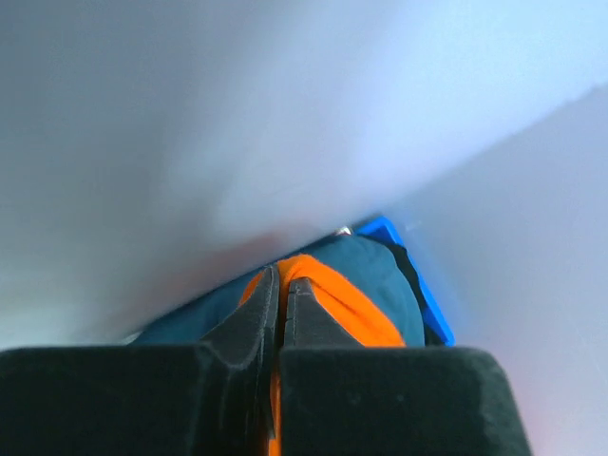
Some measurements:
In the gripper's forward direction, the gap from the tips to the blue bin @ (381, 228) measures twenty-four centimetres.
The sideways correction needed to align the end effector with the blue bin @ (381, 228) is eleven centimetres right.
